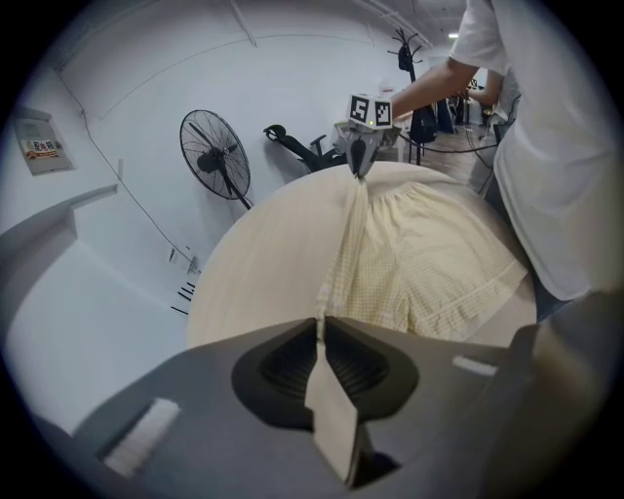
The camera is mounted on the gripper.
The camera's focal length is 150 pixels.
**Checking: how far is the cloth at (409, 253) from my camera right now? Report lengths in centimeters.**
Roughly 26.8 centimeters.

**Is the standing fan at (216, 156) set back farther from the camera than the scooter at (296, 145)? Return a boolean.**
False

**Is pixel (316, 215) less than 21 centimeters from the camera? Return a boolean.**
False

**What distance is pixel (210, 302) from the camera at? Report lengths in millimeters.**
Approximately 381 millimeters.

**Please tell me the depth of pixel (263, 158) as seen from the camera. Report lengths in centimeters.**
Estimated at 144.0 centimeters.

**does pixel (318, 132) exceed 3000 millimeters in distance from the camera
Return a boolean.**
False

